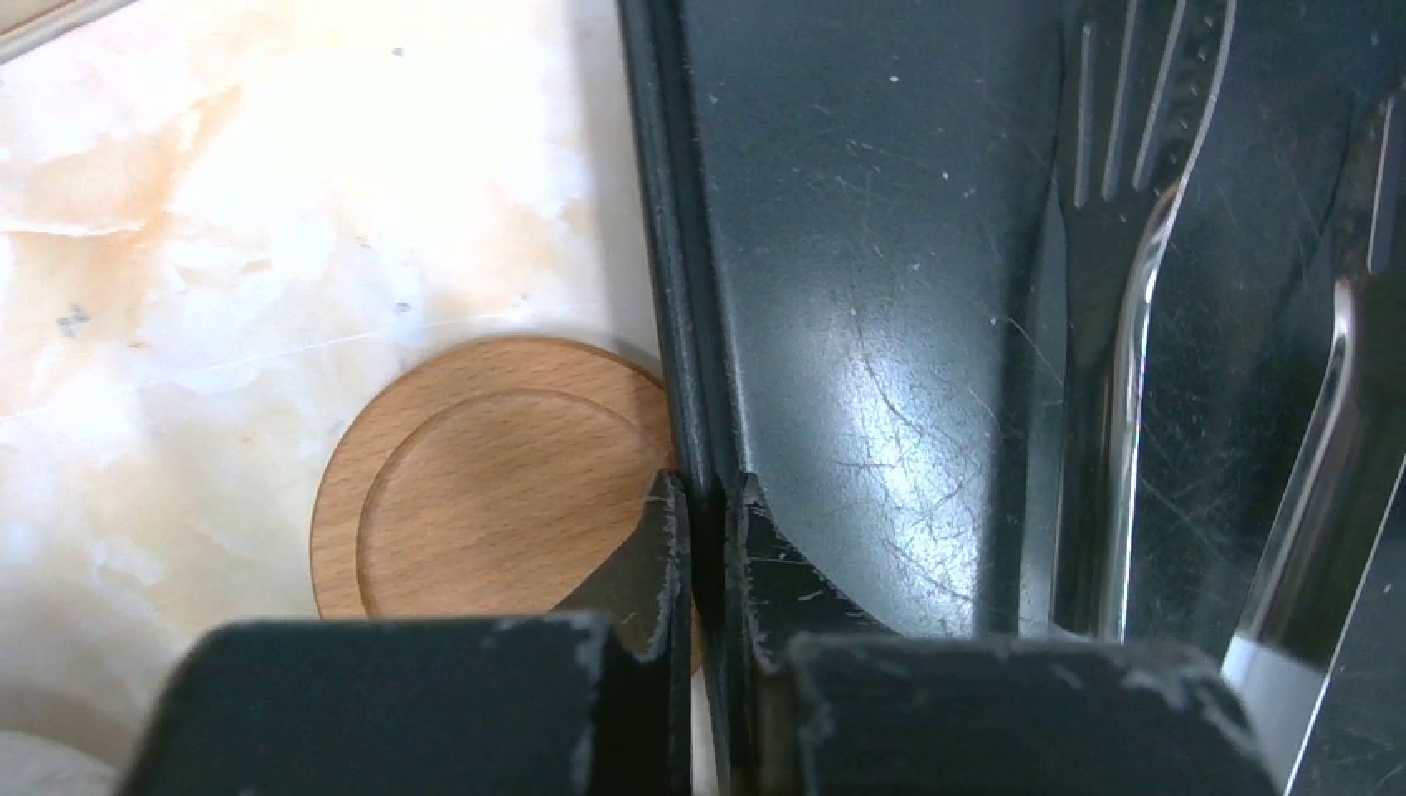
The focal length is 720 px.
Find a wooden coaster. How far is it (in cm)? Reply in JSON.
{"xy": [494, 463], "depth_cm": 15.7}
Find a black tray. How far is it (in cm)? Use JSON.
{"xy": [846, 120], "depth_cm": 16.4}
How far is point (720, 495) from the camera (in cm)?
15.3
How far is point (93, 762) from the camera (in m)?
0.14
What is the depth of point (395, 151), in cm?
15.4
